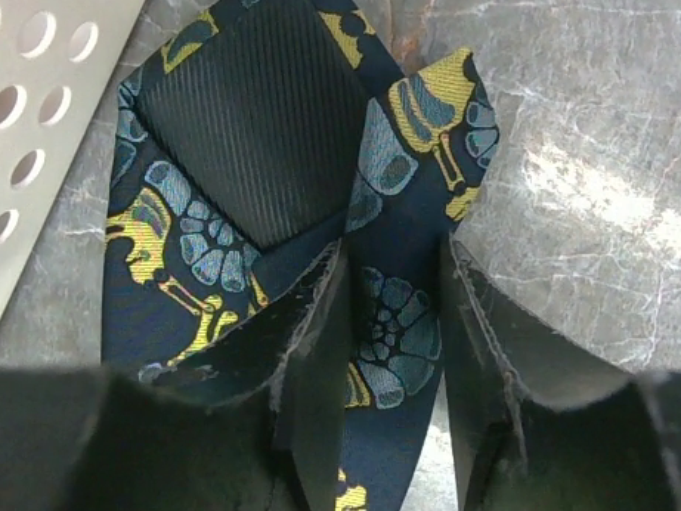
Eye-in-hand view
required lateral move for the fabric near (293, 149) = Left
